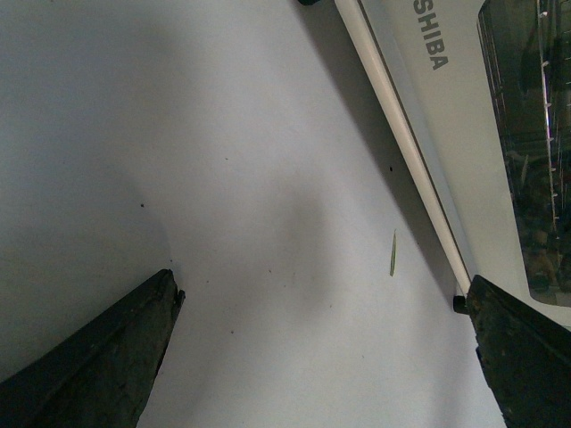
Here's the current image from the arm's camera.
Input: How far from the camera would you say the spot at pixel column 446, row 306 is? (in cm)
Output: 34.0cm
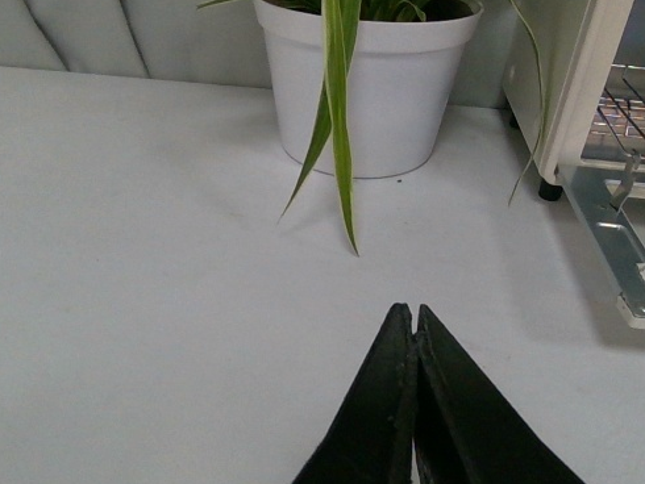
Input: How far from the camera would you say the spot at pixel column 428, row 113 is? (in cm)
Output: 41.4cm
